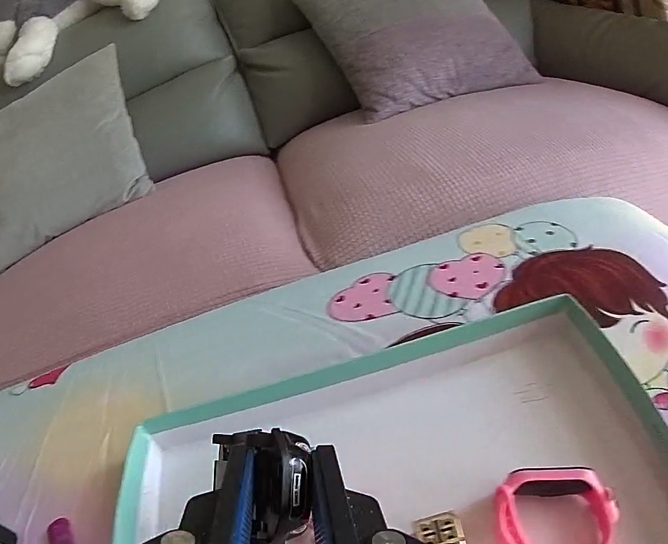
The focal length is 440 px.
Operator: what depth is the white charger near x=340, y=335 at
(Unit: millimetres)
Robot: I don't see any white charger in this image.
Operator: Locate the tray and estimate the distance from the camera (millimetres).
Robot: x=644, y=404, 179 millimeters
